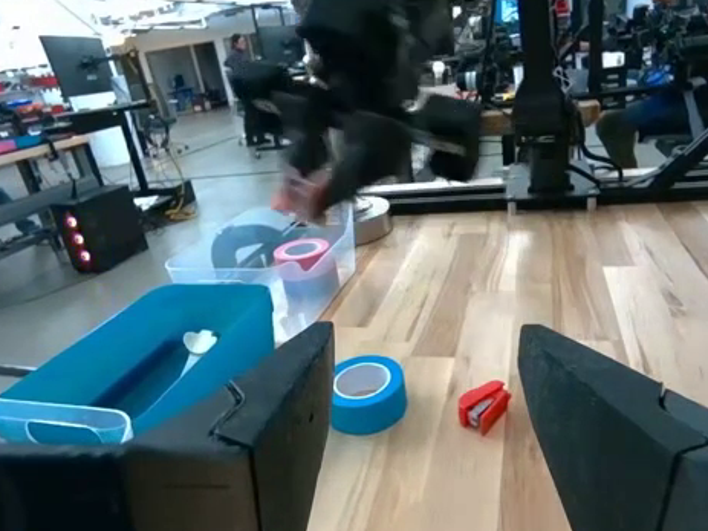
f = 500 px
Of the two, pixel x=184, y=179 and pixel x=329, y=476, which one is farther back?
pixel x=184, y=179
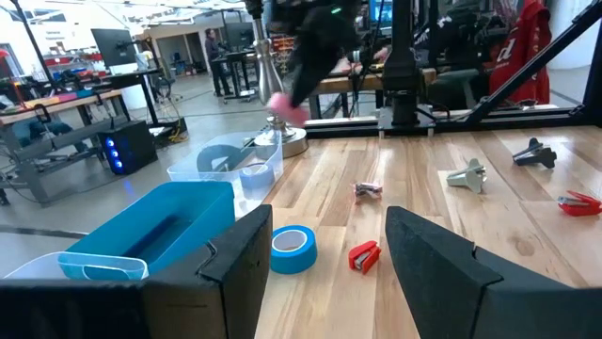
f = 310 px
Of the two, pixel x=588, y=204 and pixel x=543, y=314, which one is farther back?
pixel x=588, y=204
